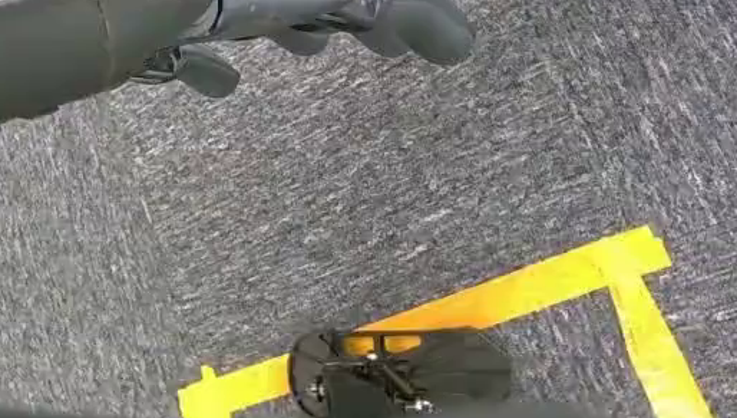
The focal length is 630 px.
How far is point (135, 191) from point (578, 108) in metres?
0.396

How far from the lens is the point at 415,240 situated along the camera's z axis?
1.671ft

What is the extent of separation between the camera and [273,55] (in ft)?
1.816

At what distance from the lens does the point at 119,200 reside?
0.581m

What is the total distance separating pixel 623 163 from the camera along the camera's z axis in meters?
0.477

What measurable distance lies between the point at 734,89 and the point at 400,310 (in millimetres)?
291

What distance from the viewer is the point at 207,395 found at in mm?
545

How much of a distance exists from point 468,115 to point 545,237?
0.113 m

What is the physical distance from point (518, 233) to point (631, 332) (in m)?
0.105

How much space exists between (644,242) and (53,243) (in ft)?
1.735

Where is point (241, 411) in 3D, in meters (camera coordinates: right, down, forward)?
(-0.111, 0.176, 0.535)

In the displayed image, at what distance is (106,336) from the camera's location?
1.884ft

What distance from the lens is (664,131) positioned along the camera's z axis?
0.471 m

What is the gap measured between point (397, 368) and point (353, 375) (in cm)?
3.5

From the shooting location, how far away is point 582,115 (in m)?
0.486

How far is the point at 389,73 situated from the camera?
1.724 ft

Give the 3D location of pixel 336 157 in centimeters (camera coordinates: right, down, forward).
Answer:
(-2.8, -4.4, 53.1)

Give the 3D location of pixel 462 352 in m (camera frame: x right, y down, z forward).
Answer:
(0.070, 0.109, 0.483)
